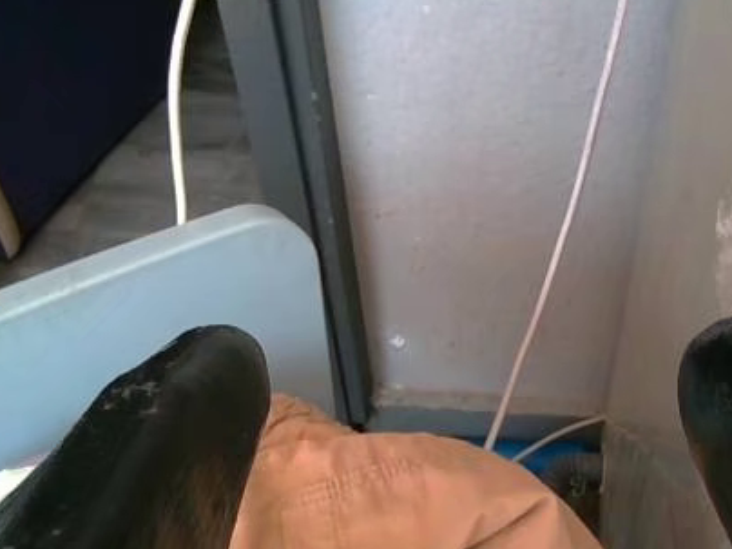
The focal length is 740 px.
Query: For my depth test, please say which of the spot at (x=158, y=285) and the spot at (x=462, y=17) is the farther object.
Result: spot at (x=462, y=17)
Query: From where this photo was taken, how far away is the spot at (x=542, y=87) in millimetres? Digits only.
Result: 736
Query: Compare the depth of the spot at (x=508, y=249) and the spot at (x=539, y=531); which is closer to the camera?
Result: spot at (x=539, y=531)
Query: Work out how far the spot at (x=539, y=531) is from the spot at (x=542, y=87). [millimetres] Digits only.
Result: 572
